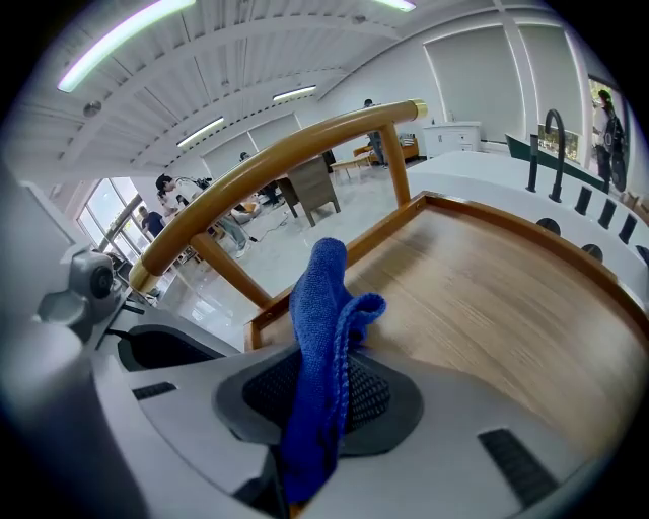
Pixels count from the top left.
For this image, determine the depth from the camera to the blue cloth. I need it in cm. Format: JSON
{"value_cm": 9.1}

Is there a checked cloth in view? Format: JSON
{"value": false}

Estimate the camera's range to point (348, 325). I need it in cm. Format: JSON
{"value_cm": 9.4}

